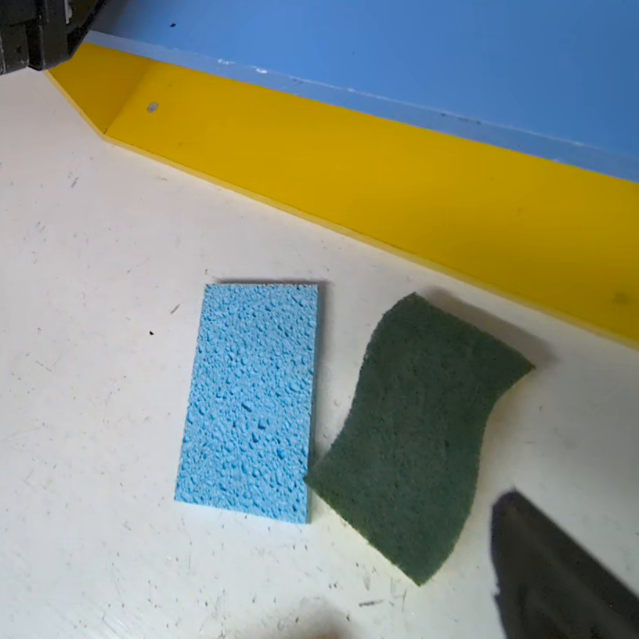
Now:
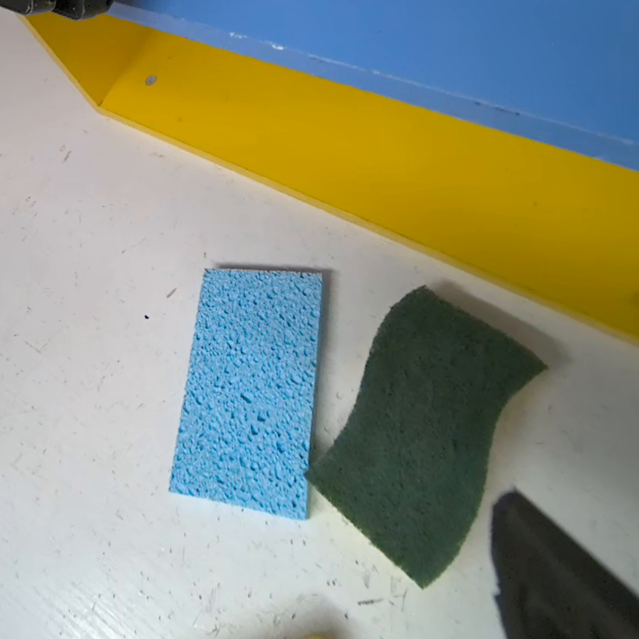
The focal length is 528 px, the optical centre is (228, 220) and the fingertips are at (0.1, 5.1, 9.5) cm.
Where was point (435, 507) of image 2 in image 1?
[429, 506]
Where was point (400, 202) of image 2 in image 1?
[391, 214]
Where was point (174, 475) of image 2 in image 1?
[179, 485]
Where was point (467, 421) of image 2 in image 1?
[458, 421]
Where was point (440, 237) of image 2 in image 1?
[430, 246]
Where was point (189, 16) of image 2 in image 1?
[181, 46]
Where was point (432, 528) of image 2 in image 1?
[427, 527]
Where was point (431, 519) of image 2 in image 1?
[425, 518]
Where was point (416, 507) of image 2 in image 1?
[411, 507]
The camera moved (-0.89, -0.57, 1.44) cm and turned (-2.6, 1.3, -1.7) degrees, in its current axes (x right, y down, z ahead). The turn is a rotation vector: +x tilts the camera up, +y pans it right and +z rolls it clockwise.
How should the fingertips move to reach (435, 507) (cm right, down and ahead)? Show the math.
In image 1: (429, 506)
Lens distortion: small
With the camera's turn undone = (429, 506) rotated by (2.6, -1.3, 1.7) degrees = (403, 479)
Shift in x = 403 - 435 = -32 px
Pixels from centre = 403 - 228 = 175 px
Depth = (focal length * move right - pixels from centre * move ahead) / shift = (528 * (-0.89) - 175 * 1.44) / (-32) = (-469.92 - 252) / (-32) = -721.92 / (-32) = 22.6 cm
Right of the camera: about 8.9 cm
Down from the camera: about 11.5 cm
Offset = (right, down, depth) - fingertips = (8.9, 11.5, 22.6) - (0.1, 5.1, 9.5) = (8.8, 6.4, 13.1) cm
Between the fingers? no
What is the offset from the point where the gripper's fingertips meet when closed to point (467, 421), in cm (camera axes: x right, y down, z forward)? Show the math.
In image 1: (458, 421)
Lens distortion: small
With the camera's turn undone = (458, 421) rotated by (2.6, -1.3, 1.7) degrees = (435, 399)
Shift in x = 435 - 467 = -32 px
Pixels from centre = 435 - 228 = 207 px
Depth = (focal length * move right - pixels from centre * move ahead) / shift = (528 * (-0.89) - 207 * 1.44) / (-32) = (-469.92 - 298.08) / (-32) = -768 / (-32) = 24.0 cm
Right of the camera: about 10.9 cm
Down from the camera: about 8.5 cm
Offset = (right, down, depth) - fingertips = (10.9, 8.5, 24.0) - (0.1, 5.1, 9.5) = (10.8, 3.4, 14.5) cm
Between the fingers? no
